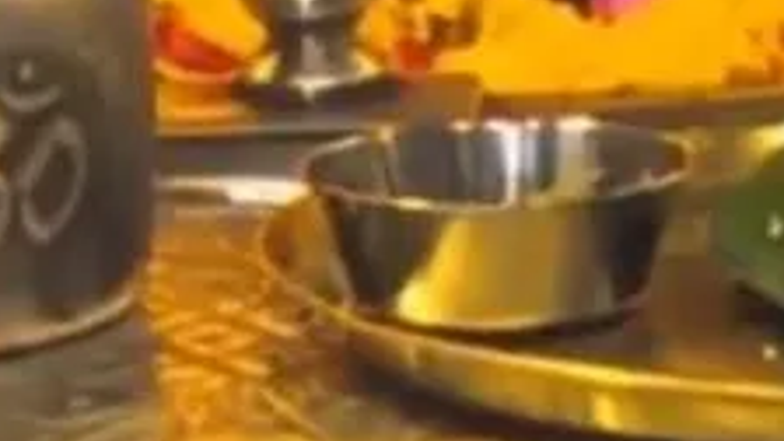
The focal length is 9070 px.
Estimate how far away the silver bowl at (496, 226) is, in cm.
227.0
